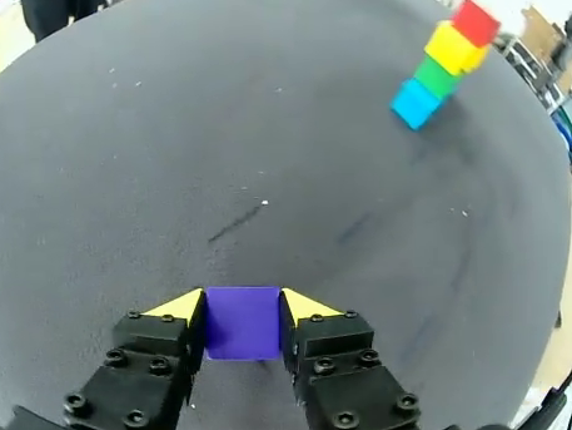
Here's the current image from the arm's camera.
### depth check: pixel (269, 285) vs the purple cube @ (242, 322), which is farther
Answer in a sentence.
Of pixel (269, 285) and the purple cube @ (242, 322), the camera is farther from pixel (269, 285).

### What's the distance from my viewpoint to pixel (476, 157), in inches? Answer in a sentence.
Looking through the camera, pixel (476, 157) is about 7.8 inches away.

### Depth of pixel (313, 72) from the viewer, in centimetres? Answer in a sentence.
From the lens, pixel (313, 72) is about 19.7 centimetres away.

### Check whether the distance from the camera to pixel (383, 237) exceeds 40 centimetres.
No.

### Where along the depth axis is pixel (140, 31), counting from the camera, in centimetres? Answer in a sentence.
Along the camera's viewing axis, pixel (140, 31) is 19.3 centimetres out.

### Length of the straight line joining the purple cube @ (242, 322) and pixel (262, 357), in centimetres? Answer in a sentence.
Between the purple cube @ (242, 322) and pixel (262, 357), the distance is 1.8 centimetres.

